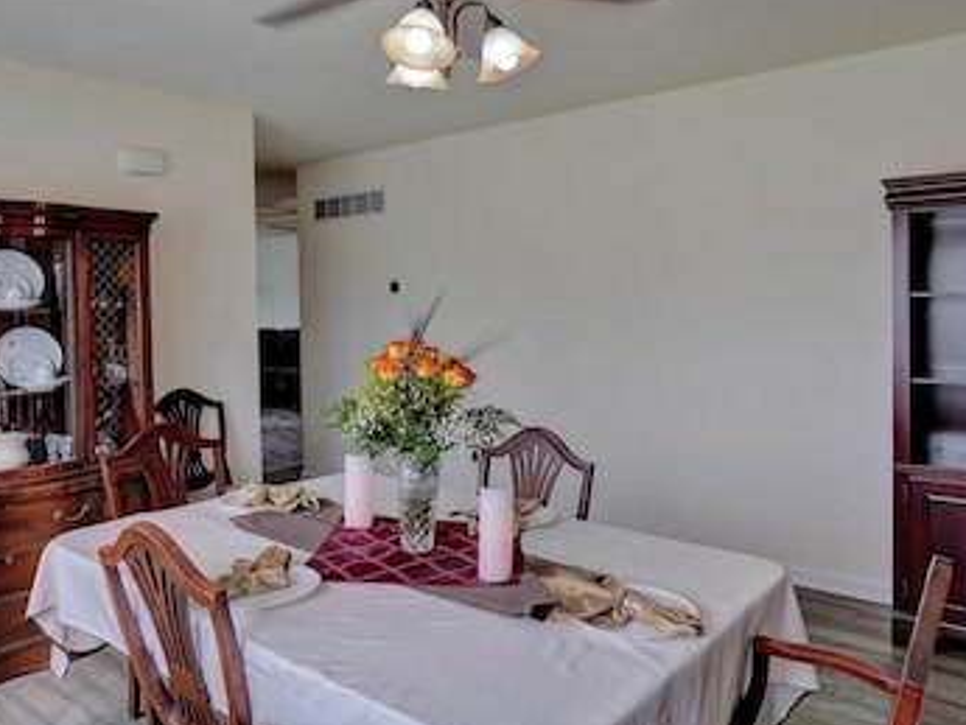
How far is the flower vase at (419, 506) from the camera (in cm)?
218.9
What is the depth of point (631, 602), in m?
1.75
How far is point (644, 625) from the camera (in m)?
1.79
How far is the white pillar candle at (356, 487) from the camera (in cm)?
242.8
